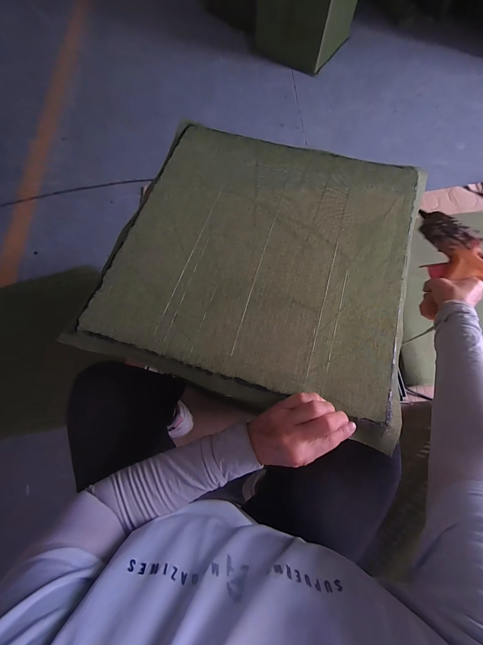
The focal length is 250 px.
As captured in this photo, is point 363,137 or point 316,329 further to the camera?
point 363,137

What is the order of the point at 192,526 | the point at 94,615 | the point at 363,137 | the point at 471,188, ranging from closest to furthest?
1. the point at 94,615
2. the point at 192,526
3. the point at 471,188
4. the point at 363,137

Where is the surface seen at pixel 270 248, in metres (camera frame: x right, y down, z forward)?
(0.043, -0.107, 0.365)

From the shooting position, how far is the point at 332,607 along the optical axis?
0.229 m

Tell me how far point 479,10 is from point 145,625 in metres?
2.629

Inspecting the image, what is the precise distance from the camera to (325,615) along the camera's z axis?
21.9cm

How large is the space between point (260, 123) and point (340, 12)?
718 millimetres

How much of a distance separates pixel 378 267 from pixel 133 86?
173.6 cm

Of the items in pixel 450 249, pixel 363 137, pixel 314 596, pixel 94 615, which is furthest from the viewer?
pixel 363 137

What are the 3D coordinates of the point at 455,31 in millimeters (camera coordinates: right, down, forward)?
(1243, -1686, 1463)

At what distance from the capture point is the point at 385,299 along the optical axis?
1.104ft

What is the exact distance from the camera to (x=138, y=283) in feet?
1.131

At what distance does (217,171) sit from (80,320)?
308 mm

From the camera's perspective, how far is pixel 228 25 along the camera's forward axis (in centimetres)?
152.5

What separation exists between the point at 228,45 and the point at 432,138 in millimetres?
1238

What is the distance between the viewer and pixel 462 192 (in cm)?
110.8

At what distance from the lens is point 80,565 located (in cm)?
22.0

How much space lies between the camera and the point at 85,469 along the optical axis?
39.7cm

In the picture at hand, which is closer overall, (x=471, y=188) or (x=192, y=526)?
(x=192, y=526)

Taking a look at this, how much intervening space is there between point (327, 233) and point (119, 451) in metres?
0.509

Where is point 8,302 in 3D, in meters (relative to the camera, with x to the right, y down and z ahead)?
(-0.613, -0.052, 0.664)

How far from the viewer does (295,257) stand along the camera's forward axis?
35.8cm
